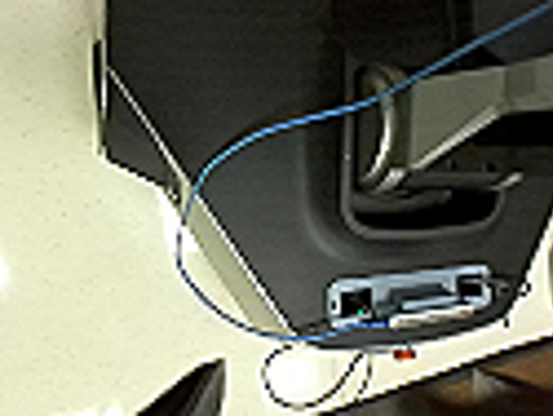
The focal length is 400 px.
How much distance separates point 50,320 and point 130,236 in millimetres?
190

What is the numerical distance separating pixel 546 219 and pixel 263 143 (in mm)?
408

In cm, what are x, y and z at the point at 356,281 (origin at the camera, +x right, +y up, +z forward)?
(8.7, -7.9, 43.5)

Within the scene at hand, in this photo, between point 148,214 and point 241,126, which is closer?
point 241,126

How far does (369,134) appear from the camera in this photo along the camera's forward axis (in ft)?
1.207

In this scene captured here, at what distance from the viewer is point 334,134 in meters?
0.404

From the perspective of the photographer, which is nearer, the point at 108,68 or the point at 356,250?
the point at 108,68

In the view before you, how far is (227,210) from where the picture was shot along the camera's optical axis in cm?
39.2

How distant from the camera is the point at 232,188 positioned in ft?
1.287

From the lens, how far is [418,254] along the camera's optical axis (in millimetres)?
465

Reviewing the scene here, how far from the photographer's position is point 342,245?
42.6 cm

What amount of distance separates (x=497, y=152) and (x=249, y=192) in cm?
21.7

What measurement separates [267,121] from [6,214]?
0.492 metres

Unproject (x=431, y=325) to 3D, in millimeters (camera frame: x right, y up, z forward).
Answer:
(182, -138, 467)

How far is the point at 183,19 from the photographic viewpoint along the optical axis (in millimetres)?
386

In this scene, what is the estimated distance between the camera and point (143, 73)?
37.5cm

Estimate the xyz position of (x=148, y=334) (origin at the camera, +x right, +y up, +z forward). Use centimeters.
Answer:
(-22.8, -22.4, 71.6)

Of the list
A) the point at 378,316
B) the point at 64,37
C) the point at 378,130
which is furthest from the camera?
the point at 64,37

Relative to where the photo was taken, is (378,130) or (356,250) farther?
(356,250)

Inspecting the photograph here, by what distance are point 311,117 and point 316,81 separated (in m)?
0.060

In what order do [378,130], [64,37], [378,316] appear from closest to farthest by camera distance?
[378,130], [378,316], [64,37]

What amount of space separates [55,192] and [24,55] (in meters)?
0.213

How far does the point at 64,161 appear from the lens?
651mm
